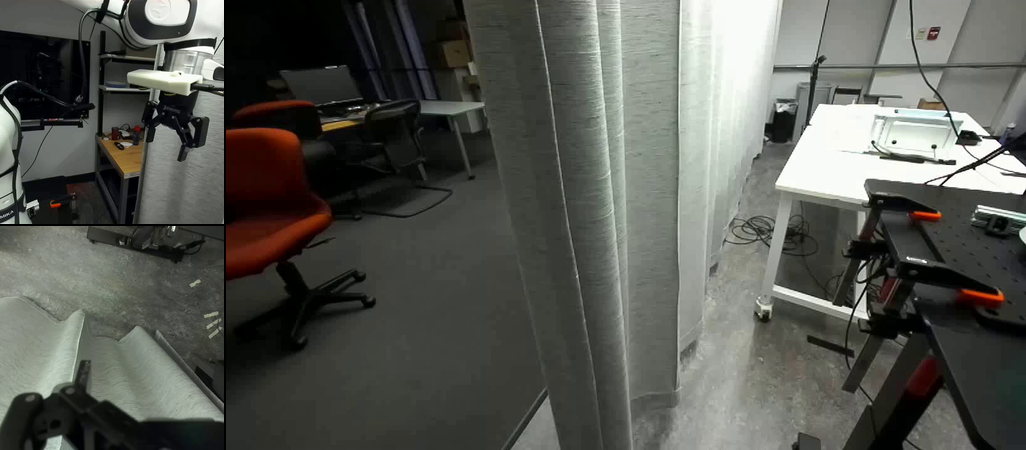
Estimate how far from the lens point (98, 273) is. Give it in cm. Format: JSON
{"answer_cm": 150}
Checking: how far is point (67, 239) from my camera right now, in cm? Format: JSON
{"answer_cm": 143}
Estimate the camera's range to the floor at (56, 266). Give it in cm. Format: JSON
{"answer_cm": 147}
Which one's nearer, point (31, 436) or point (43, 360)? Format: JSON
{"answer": "point (31, 436)"}
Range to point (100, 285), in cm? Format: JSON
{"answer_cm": 152}
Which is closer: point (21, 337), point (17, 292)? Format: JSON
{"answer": "point (21, 337)"}
